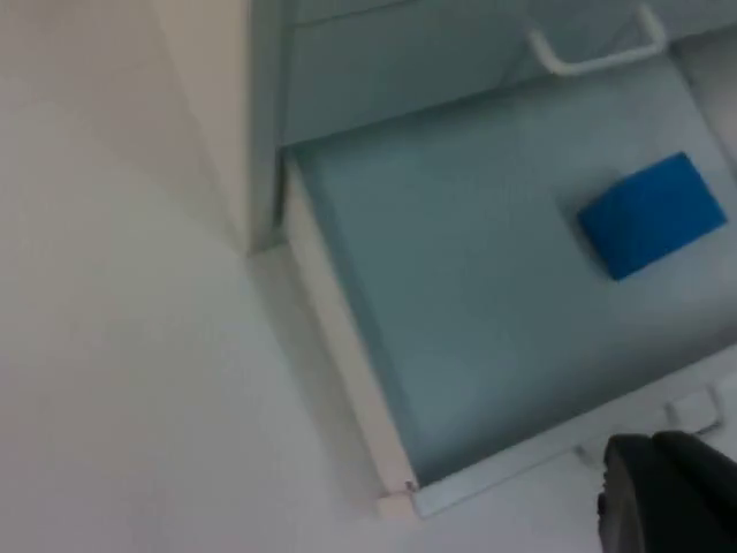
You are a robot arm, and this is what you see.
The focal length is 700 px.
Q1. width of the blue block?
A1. about 51 mm

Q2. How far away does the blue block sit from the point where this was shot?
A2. about 415 mm

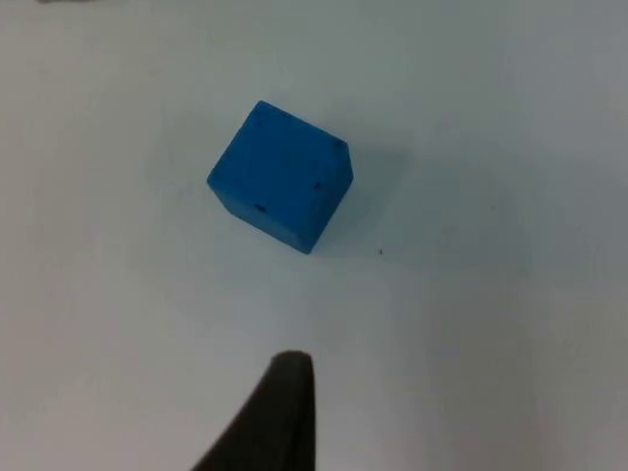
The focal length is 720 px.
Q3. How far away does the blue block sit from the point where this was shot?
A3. about 330 mm

